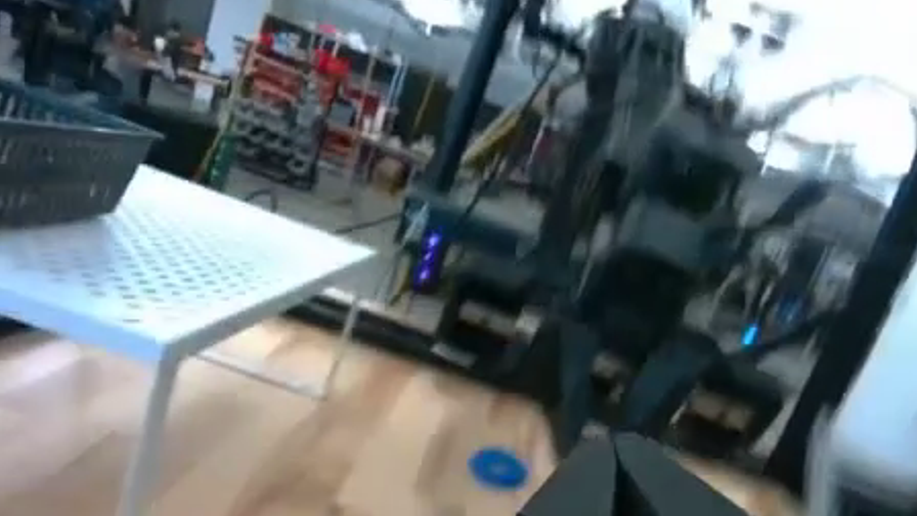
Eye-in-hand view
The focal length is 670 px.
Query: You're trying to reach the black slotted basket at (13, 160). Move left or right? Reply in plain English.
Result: Relative to the end effector, the black slotted basket falls on the left.
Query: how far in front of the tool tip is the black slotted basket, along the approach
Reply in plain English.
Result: The fingertips would draw level with the black slotted basket after a forward move of 19.7 centimeters.
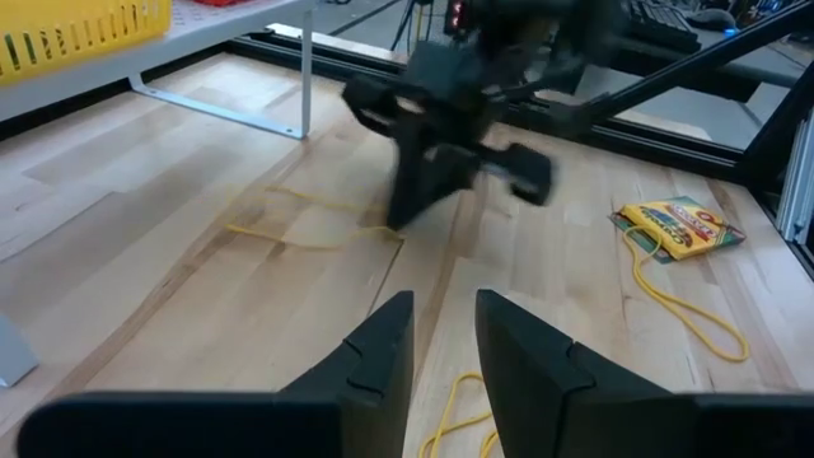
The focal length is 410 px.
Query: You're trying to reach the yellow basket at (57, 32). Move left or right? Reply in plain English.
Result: Relative to the end effector, the yellow basket falls on the left.
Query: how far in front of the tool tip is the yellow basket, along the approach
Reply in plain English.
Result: The fingertips would draw level with the yellow basket after a forward move of 9.3 centimeters.
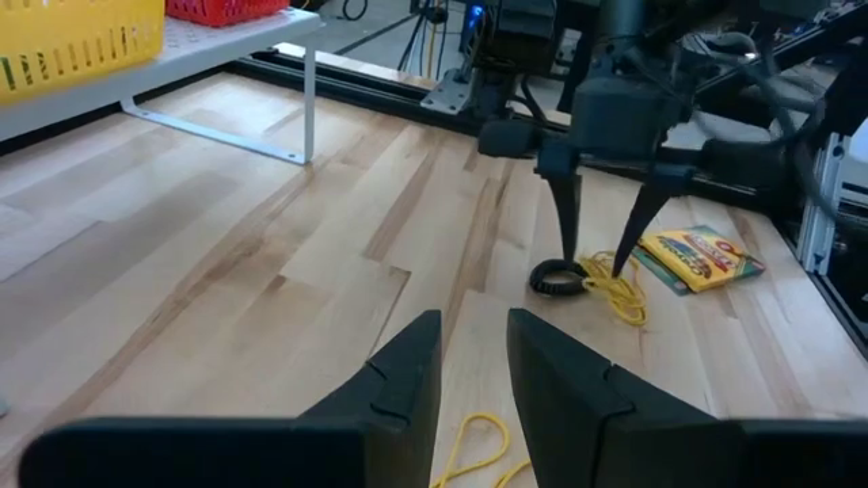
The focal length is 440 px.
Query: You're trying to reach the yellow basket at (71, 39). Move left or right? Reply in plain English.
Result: Relative to the end effector, the yellow basket falls on the left.
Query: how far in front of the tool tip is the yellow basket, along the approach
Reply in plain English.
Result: The fingertips would draw level with the yellow basket after a forward move of 10.5 centimeters.
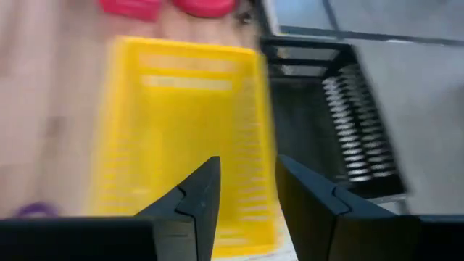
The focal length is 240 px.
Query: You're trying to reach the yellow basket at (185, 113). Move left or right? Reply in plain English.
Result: Relative to the end effector, the yellow basket falls on the left.
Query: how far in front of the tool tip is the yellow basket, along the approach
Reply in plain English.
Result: The fingertips would draw level with the yellow basket after a forward move of 14.4 centimeters.
